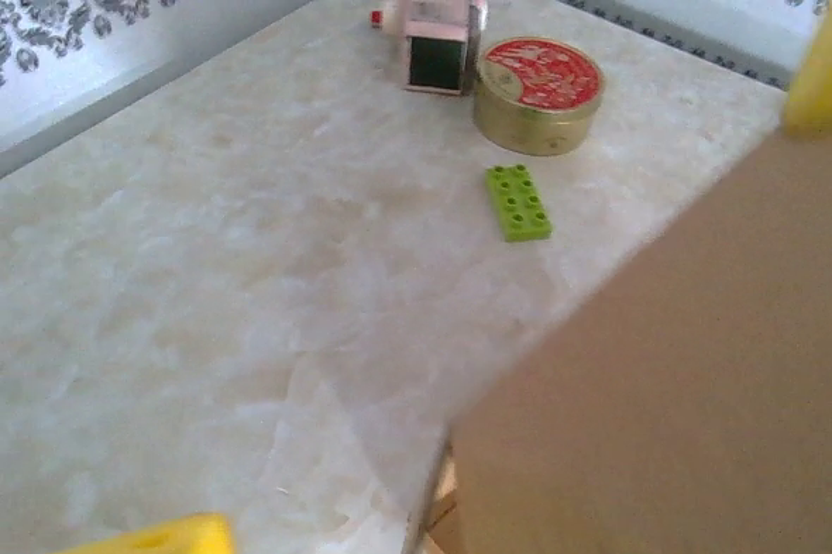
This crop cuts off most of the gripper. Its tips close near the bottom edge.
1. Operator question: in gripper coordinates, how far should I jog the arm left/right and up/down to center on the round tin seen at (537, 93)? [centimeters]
6.7 cm to the right, then 5.8 cm up
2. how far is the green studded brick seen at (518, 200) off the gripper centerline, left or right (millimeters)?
49 mm to the right
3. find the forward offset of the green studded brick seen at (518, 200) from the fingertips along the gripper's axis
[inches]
12.5 in
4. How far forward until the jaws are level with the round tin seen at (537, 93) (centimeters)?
37.6 cm
